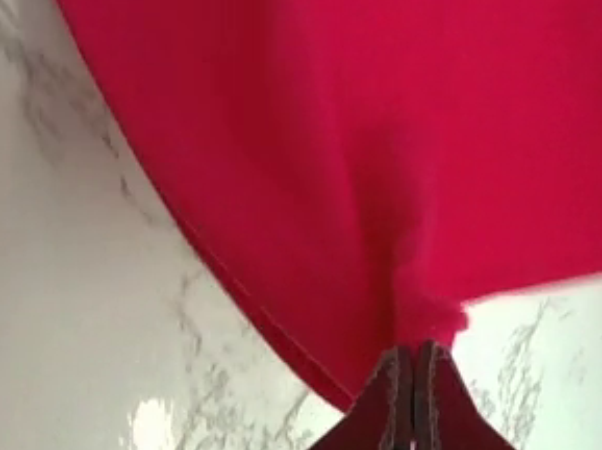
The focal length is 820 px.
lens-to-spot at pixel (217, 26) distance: 24 centimetres
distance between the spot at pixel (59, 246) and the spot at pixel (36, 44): 6 centimetres
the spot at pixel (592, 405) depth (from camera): 34 centimetres
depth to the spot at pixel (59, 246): 24 centimetres
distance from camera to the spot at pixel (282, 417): 27 centimetres
